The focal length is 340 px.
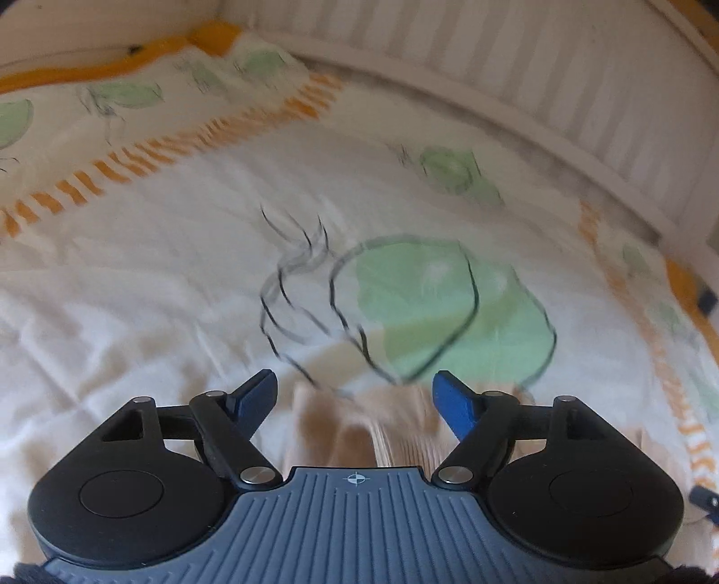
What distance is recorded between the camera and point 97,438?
0.199ft

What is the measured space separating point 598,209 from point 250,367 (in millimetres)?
1098

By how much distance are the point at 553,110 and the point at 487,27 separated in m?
0.32

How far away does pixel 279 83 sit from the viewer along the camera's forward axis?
2.340ft

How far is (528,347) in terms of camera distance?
274 mm

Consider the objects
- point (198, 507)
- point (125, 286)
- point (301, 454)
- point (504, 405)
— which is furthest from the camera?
point (125, 286)

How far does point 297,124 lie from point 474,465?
0.70 meters

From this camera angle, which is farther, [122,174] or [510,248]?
[510,248]

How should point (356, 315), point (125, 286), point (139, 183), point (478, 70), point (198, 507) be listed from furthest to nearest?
1. point (478, 70)
2. point (139, 183)
3. point (356, 315)
4. point (125, 286)
5. point (198, 507)

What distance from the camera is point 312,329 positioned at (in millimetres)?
224

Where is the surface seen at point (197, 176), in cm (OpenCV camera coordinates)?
(-18.5, -14.5, 34.2)

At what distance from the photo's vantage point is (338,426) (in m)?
0.16

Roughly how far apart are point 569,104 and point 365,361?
1056 millimetres

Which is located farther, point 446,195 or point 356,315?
point 446,195

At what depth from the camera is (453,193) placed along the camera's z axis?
60.2 cm

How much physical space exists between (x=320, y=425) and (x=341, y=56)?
0.99 metres

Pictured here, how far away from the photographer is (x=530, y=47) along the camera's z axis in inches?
26.67

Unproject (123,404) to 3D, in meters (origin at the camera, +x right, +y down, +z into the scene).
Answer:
(-0.116, 0.052, 0.132)

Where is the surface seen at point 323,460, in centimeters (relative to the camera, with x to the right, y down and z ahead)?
(-1.5, 7.4, 14.4)

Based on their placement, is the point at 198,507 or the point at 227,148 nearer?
the point at 198,507

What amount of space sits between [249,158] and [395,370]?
1.190 ft

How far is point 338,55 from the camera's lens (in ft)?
2.56

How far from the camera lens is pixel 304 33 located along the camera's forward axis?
0.78 metres
